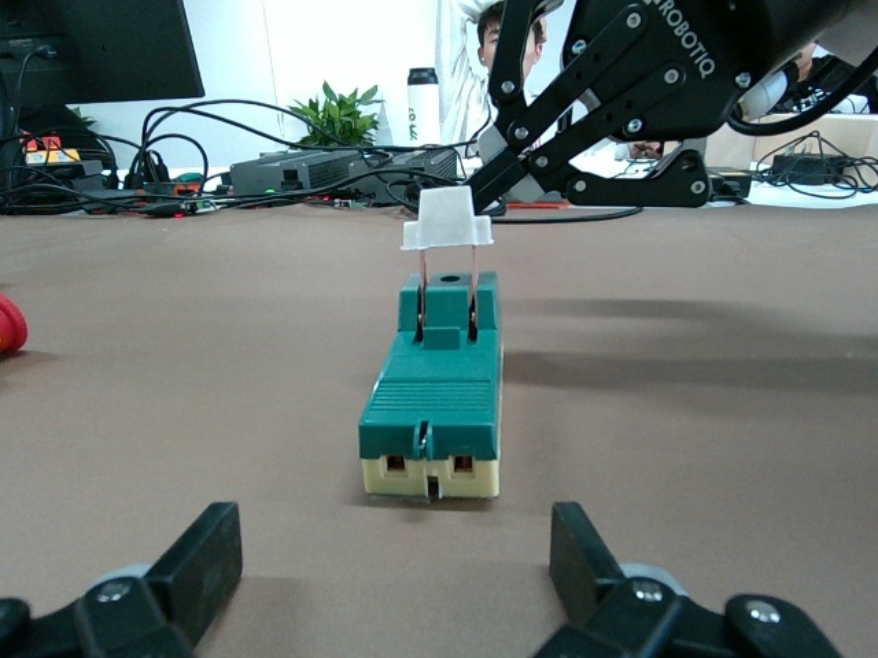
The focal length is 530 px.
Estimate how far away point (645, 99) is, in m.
0.222
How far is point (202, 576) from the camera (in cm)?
12.5
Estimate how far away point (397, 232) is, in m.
0.555
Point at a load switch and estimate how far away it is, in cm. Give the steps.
Pixel: (432, 398)
Edge pixels: (428, 498), (436, 188)
Apparent size = √((436 - 428)² + (498 - 188)²) = 310 px
Real size ≈ 10.9 cm
Depth = focal length · real size / apparent size = 530 · 10.9 / 310 = 18.6 cm
